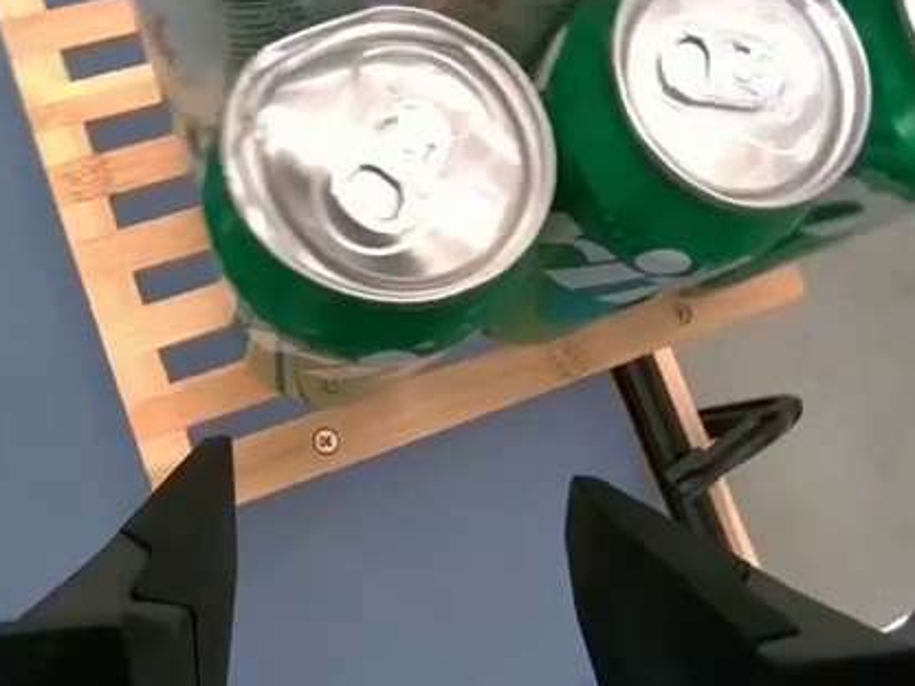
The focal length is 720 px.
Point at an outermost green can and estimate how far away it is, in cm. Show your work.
Position in the image: (379, 183)
Edges: (213, 246), (550, 146)
Apparent size = sqrt((550 - 213)**2 + (246 - 146)**2) = 352 px
True size ~ 6.0 cm
Distance = focal length * true size / apparent size = 720 * 6.0 / 352 = 12.3 cm
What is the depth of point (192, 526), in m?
0.081
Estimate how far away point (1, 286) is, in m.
0.380
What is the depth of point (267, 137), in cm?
11.3
